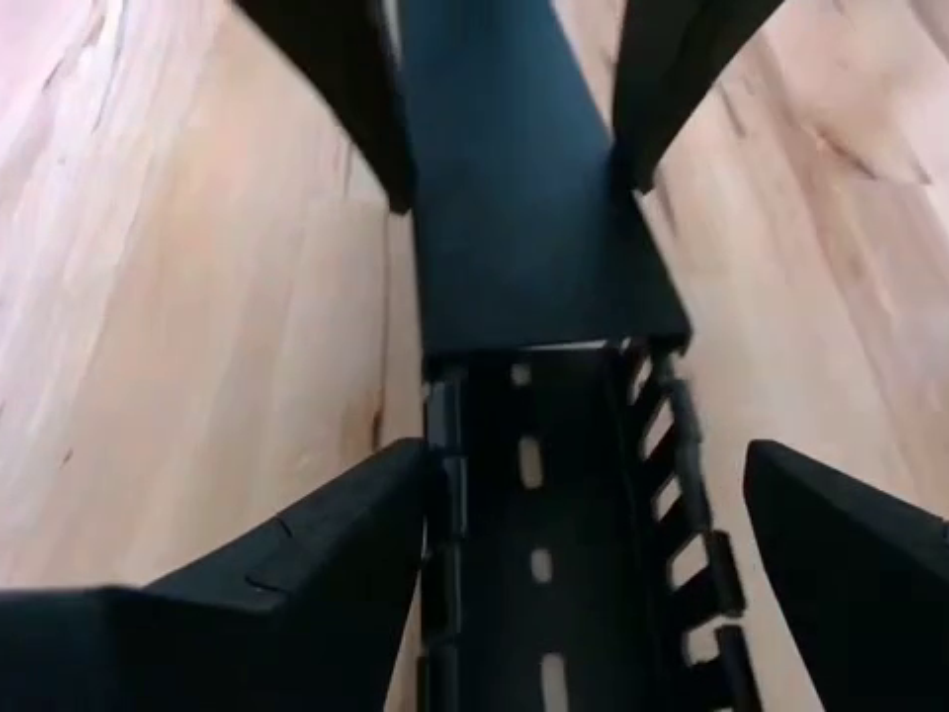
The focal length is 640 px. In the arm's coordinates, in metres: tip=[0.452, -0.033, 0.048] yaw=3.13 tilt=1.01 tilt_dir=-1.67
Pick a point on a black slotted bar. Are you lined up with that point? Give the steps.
Black slotted bar: pixel (552, 534)
Going straight down, the gripper lands at: (566, 538)
Error right in the picture ~ -0.003 m
Error up in the picture ~ 0.001 m
Picture right, in the arm's axes = (cos(yaw), sin(yaw)) = (cos(3.13), sin(3.13)) = (-1.000, 0.012)
Picture up, in the arm's axes = (-sin(yaw), cos(yaw)) = (-0.012, -1.000)
Move = error right * picture right + error up * picture up = -0.003 * (-1.000, 0.012) + 0.001 * (-0.012, -1.000) = (0.003, -0.001) m
Goal = tip + move = (0.452, -0.033) + (0.003, -0.001) = (0.455, -0.034) m
Distance to move = sqrt(0.003**2 + (-0.001)**2) = 0.003 m
Lined up (within 0.02 m)? 0.003 < 0.02, so yes
